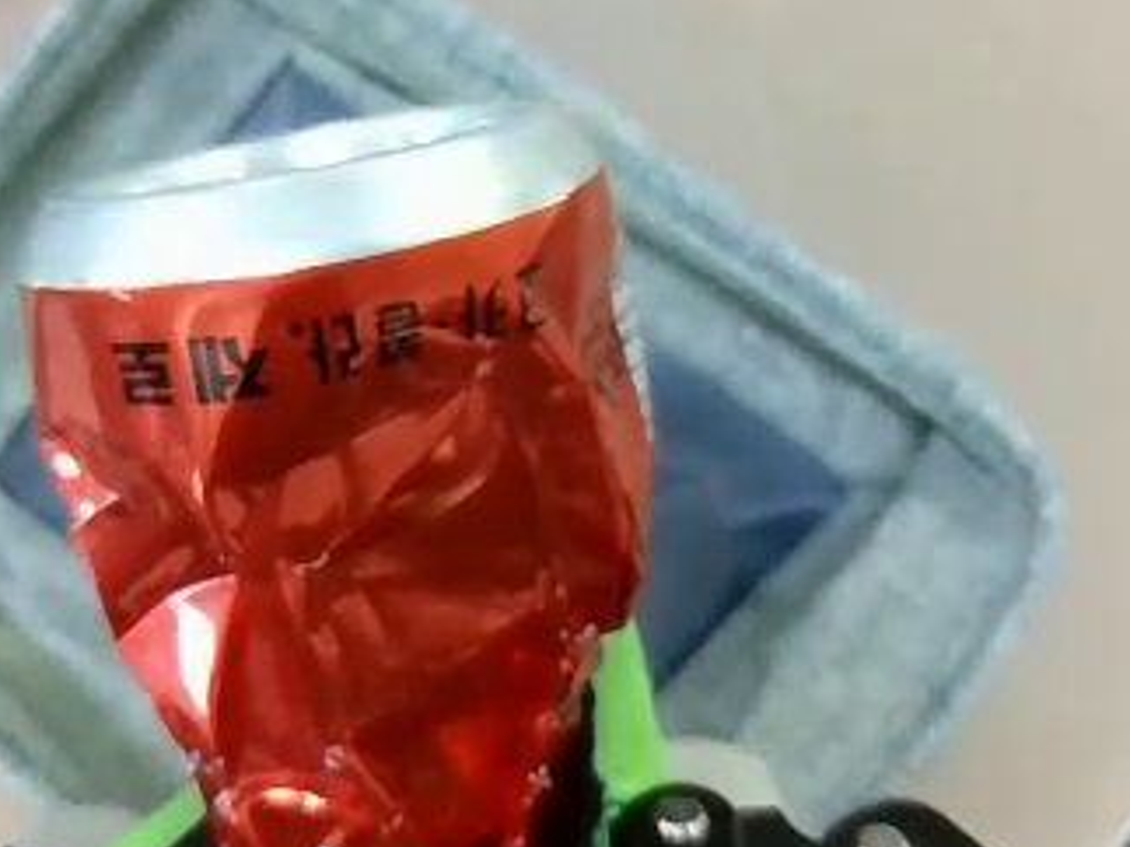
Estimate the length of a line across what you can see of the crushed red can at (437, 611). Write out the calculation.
Real size ≈ 4.5 cm
Edge pixels: (125, 656), (637, 583)
Size in pixels = √((637 - 125)² + (656 - 583)²) = 517 px
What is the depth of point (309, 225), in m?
0.092
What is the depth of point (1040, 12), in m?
0.359
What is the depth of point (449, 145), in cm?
9.8
